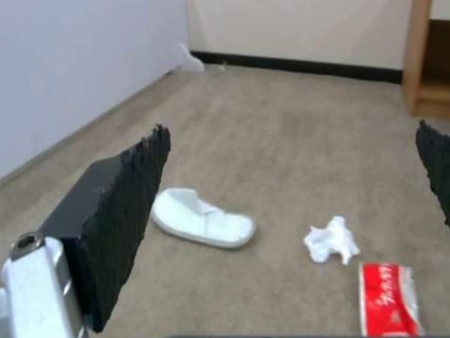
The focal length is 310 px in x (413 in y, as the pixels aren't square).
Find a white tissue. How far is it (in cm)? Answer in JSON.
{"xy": [330, 240], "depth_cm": 63.1}
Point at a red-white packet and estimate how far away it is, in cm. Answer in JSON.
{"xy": [390, 297], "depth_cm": 51.6}
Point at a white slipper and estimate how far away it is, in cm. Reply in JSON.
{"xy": [203, 220], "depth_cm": 67.7}
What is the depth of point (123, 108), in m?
1.20
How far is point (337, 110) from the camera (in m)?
1.19
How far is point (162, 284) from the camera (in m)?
0.57
